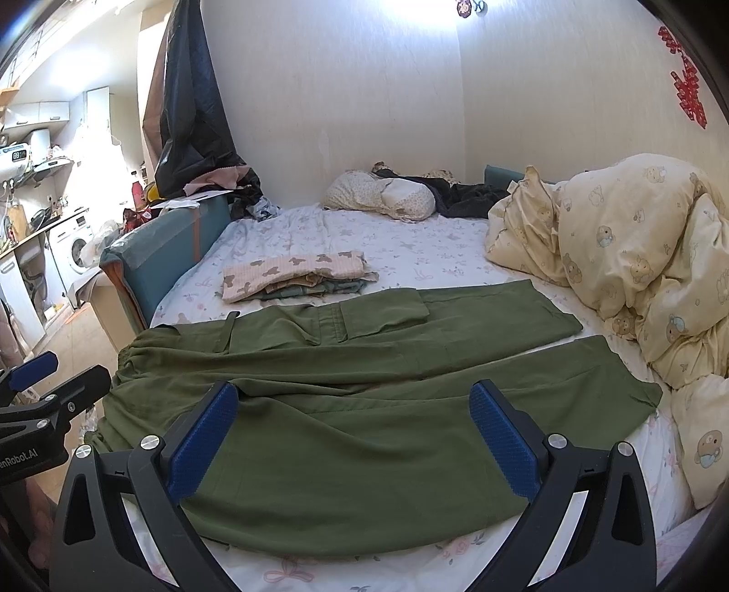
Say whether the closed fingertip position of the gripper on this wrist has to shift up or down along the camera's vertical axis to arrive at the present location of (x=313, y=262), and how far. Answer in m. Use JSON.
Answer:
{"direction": "up", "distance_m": 0.129}

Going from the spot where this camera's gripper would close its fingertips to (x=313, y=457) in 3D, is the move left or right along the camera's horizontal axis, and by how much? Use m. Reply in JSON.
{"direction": "left", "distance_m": 0.049}

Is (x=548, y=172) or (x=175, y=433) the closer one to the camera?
(x=175, y=433)

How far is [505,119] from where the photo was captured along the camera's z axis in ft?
3.593

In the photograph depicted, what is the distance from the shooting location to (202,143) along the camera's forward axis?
1.066m

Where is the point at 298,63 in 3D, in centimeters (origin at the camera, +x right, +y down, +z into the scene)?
(-31.6, -136.4, 115.3)

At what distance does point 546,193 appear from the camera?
58.7cm

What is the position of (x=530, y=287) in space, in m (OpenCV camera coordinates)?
(0.431, -0.036, 0.591)

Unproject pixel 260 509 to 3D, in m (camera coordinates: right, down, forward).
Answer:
(-0.099, 0.221, 0.227)

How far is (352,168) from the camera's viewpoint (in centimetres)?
154.7

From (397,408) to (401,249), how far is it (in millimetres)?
592

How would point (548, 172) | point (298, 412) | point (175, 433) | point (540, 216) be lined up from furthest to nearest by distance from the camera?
point (548, 172)
point (540, 216)
point (298, 412)
point (175, 433)

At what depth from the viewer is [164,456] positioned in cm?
6.1

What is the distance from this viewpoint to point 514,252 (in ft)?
2.150

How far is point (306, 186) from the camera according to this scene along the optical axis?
5.099 feet

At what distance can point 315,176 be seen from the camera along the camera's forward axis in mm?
1533

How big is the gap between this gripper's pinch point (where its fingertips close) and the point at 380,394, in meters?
0.272

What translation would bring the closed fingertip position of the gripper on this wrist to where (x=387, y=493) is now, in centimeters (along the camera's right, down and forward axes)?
(3.5, 16.7, 11.8)

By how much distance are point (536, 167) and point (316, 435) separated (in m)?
1.416

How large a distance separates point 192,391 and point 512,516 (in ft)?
1.517

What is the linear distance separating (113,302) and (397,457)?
0.935m

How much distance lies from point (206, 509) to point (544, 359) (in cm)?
52.1

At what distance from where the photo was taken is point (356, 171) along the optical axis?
146.3 cm

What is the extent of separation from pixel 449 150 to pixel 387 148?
0.427 m

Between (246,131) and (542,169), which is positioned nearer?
(542,169)

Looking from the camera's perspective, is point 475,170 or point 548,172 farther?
point 475,170

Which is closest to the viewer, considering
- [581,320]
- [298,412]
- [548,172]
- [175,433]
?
[175,433]
